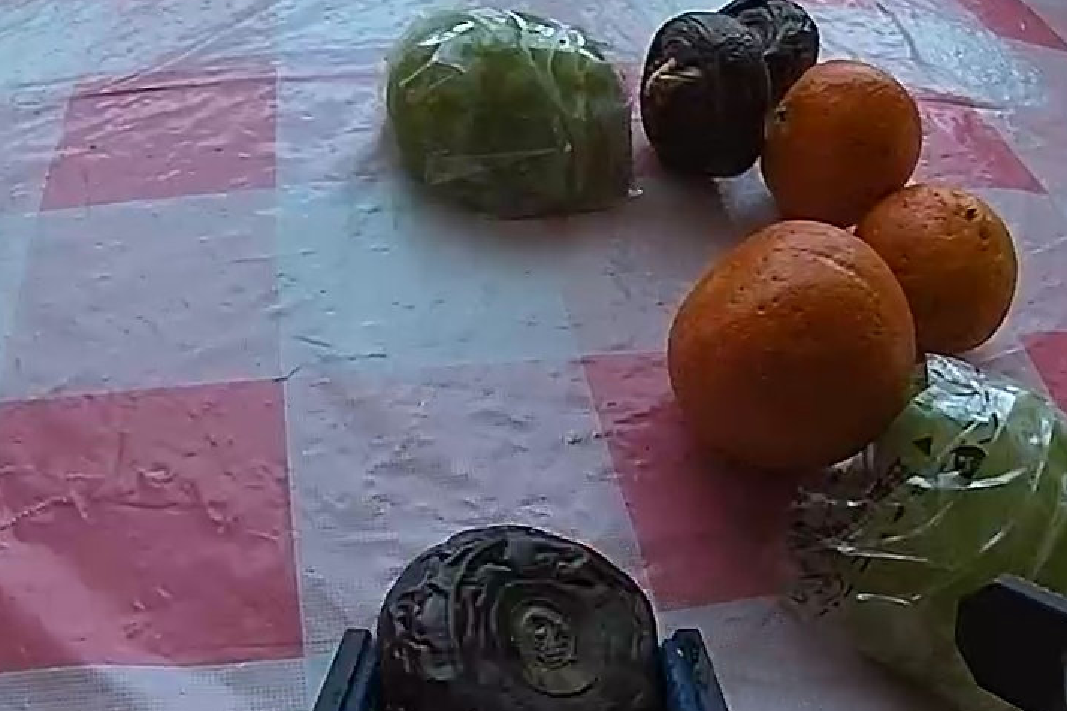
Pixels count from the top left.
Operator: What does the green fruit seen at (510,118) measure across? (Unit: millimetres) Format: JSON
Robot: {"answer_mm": 53}
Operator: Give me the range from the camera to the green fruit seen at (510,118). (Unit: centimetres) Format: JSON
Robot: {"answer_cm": 18.8}
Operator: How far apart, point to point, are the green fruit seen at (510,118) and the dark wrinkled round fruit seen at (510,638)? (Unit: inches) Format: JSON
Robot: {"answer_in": 4.8}
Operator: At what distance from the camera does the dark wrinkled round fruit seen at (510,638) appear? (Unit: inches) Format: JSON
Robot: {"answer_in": 4.3}
